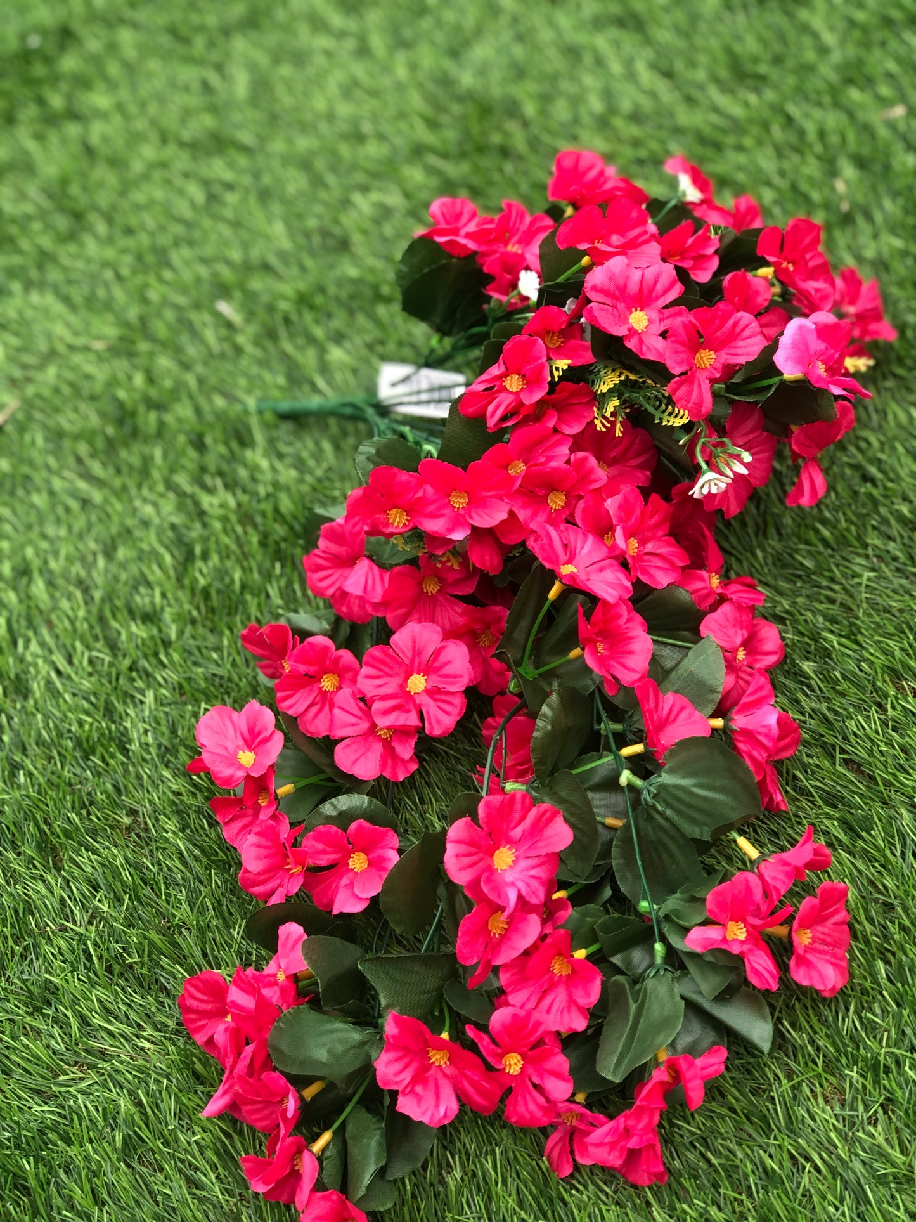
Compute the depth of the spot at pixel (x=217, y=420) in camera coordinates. 839 mm
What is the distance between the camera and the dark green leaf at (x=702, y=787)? 576 mm
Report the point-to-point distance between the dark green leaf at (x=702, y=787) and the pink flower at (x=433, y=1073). 161 mm
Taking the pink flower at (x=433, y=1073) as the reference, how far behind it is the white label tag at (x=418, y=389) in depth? 238 mm
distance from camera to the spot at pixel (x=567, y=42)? 954 mm
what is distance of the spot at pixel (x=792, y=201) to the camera 854 mm
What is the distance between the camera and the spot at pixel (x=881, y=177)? 850 mm
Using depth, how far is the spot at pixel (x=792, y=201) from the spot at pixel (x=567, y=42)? 217 mm
